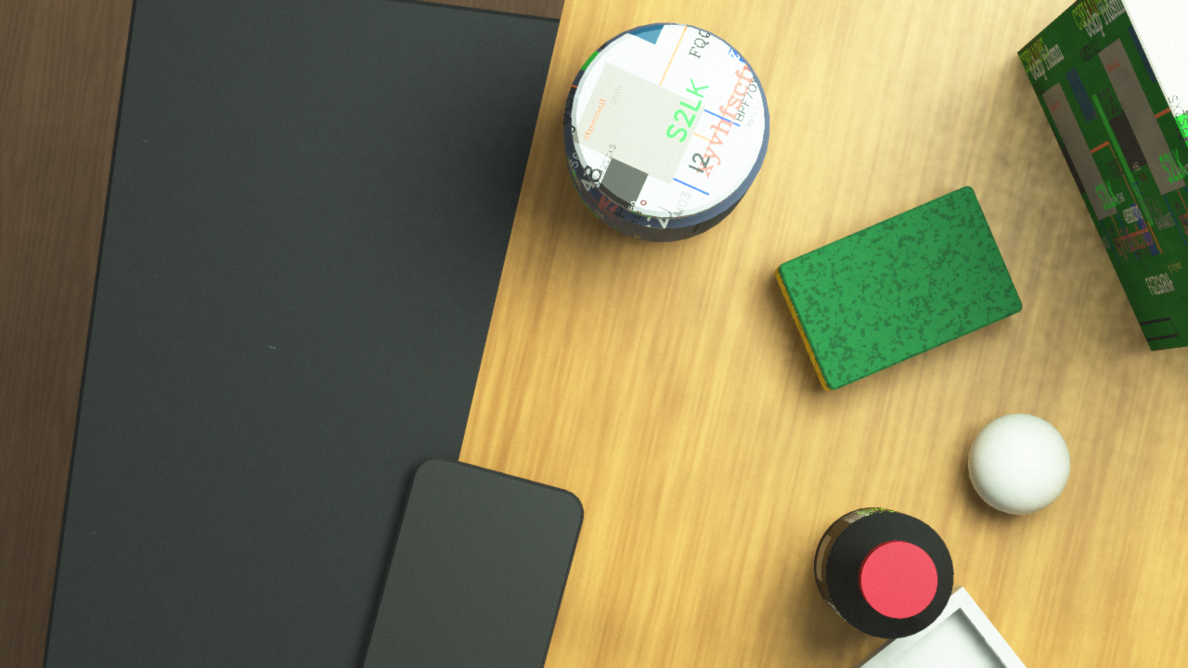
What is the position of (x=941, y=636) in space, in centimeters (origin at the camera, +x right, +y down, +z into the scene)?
(14.9, 13.0, 128.3)

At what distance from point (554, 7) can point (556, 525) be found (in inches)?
38.94

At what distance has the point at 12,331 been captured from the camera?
2.207m

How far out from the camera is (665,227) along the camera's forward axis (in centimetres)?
119.4

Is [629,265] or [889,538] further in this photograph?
[629,265]

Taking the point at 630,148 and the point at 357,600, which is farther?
the point at 357,600

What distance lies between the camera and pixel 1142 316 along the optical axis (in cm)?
127.4

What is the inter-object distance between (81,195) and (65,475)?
0.207 metres

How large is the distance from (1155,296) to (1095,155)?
0.063m

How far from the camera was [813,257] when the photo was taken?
1.258 m

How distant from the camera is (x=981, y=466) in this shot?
1.255 meters

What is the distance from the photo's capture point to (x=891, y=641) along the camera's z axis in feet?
4.179

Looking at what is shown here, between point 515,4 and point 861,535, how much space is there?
42.32 inches

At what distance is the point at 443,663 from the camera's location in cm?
127.8

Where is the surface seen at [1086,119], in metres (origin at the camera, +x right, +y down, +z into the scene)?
(0.199, -0.087, 1.211)

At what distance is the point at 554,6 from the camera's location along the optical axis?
221.5cm
